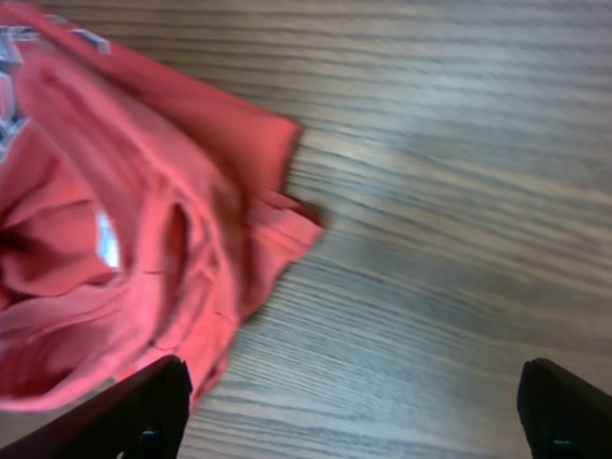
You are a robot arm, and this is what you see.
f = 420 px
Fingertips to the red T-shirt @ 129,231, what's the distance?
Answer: 155 mm.
